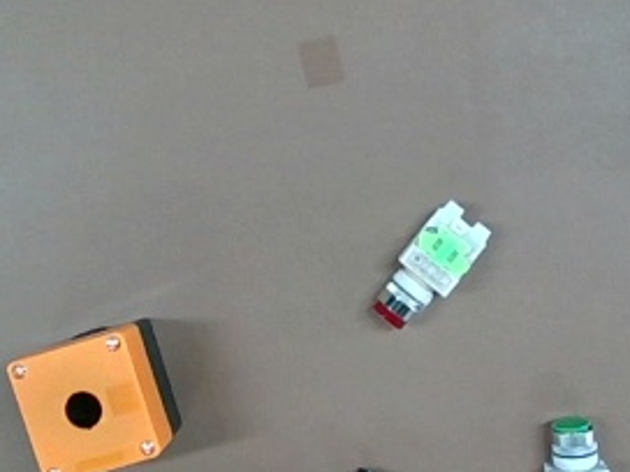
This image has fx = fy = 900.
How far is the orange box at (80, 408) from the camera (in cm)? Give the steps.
Physical size ≈ 8.5 cm
Opposite edges: (27, 426), (168, 379)
Apparent size = √((168 - 27)² + (426 - 379)²) = 149 px
Distance from the camera = focal length × physical size / apparent size = 900 × 8.5 / 149 = 51.3 cm
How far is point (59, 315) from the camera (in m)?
0.575
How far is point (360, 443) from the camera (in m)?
0.583
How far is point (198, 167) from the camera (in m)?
0.566
